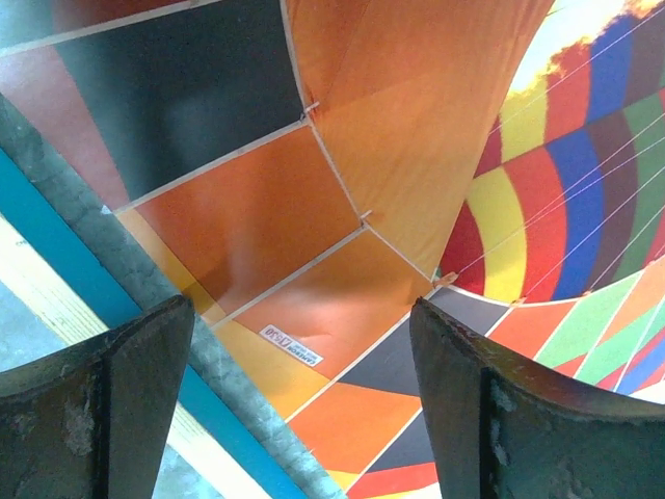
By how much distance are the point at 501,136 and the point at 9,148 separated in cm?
13.8

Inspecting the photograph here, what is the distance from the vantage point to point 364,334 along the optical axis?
161 mm

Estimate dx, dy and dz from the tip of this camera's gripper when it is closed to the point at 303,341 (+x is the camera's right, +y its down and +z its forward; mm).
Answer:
(1, 14, 11)

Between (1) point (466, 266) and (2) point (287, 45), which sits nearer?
(2) point (287, 45)

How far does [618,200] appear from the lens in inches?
5.78

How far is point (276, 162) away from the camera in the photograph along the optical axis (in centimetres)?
12.6

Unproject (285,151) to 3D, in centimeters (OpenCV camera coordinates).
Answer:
(-1.3, -2.7, 12.5)

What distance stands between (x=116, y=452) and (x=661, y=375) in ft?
0.702

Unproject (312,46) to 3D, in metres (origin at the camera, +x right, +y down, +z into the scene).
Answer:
(-0.005, -0.051, 0.113)

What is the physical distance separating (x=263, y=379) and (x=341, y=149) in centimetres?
9.3

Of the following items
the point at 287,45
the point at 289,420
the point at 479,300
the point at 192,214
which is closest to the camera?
the point at 287,45

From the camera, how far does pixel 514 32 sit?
11.7 cm

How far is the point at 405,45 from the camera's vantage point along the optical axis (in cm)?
11.6

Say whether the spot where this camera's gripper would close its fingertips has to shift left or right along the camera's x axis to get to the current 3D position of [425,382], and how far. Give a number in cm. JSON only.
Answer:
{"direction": "right", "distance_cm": 3.8}

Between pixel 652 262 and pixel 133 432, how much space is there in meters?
0.175

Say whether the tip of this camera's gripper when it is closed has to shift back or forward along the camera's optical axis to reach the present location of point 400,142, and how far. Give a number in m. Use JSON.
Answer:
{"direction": "back", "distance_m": 0.021}

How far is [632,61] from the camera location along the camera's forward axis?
12.7 centimetres

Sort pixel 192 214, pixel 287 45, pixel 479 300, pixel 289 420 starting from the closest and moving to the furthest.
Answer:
1. pixel 287 45
2. pixel 192 214
3. pixel 479 300
4. pixel 289 420

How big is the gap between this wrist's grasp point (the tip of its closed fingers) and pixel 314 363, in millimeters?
30

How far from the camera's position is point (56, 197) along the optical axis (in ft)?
0.416

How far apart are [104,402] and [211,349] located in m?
0.073

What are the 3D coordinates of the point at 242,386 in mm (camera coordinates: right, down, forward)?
(-34, 52, 170)

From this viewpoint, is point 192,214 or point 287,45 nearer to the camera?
point 287,45

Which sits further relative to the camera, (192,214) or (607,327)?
(607,327)

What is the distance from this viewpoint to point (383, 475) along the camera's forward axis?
8.13 inches

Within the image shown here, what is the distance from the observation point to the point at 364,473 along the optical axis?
20.4 cm

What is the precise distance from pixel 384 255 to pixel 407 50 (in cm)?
6.1
